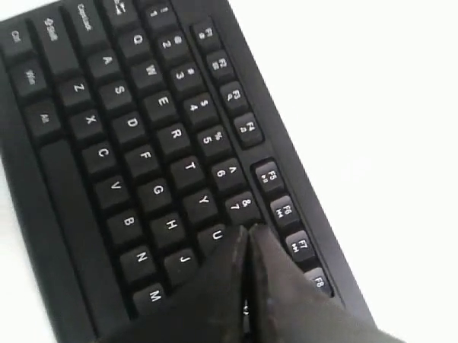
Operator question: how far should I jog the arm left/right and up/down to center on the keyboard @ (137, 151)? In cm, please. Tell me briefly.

Jog 5.4 centimetres left and 1.4 centimetres up.

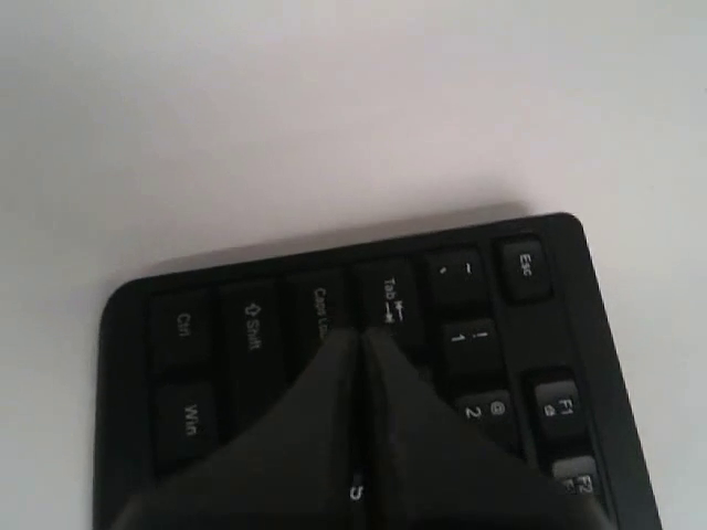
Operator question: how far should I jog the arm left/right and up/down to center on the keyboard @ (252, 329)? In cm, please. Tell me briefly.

Jog 2.8 centimetres left and 0.0 centimetres up.

